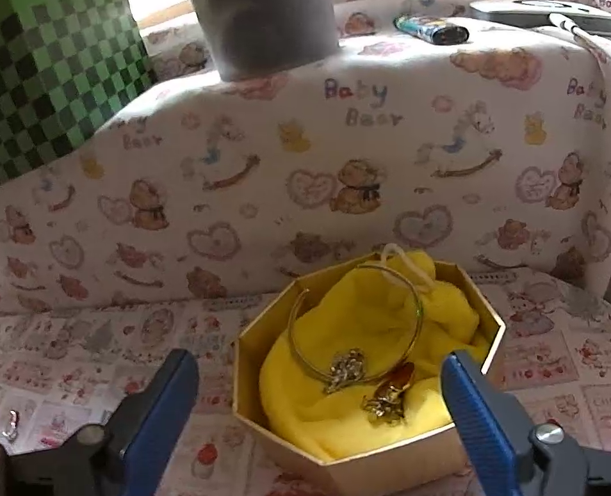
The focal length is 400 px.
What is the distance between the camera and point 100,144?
8.37 inches

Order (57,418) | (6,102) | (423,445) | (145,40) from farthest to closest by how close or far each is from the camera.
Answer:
(145,40) → (57,418) → (6,102) → (423,445)

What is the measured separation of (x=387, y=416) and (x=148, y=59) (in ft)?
1.009

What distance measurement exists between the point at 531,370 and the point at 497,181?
0.350ft

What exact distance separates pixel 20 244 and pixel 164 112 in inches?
7.53

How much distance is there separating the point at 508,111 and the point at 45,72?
0.819 ft

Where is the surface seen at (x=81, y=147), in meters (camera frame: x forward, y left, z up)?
(0.213, 0.142, 0.063)

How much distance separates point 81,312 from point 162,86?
8.06 inches

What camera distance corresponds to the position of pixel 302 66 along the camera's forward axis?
0.195 m

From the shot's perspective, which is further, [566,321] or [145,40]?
[145,40]

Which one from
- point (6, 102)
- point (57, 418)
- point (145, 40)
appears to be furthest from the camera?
point (145, 40)

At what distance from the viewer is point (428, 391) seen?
0.153 metres

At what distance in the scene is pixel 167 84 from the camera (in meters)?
0.247

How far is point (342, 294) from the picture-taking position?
0.211 metres

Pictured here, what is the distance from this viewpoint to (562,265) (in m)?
0.234

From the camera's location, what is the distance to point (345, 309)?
0.209 m

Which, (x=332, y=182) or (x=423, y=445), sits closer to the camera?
(x=423, y=445)

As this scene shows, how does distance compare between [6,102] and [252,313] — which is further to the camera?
[252,313]

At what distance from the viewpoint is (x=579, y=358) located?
0.175 metres

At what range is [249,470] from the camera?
0.557 ft

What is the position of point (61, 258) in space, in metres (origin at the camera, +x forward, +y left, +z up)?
(0.276, 0.199, -0.008)

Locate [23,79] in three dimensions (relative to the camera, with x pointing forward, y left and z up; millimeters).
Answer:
(162, 158, 94)

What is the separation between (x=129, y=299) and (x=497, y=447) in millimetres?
296
